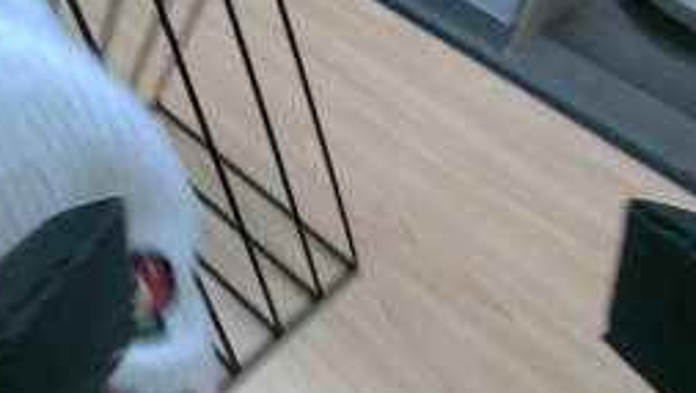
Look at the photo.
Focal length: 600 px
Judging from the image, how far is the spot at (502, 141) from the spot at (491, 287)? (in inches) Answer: 5.1 in
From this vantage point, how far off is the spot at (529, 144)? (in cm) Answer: 45.0 cm
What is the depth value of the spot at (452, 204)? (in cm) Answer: 40.1 cm
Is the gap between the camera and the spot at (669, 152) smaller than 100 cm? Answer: No
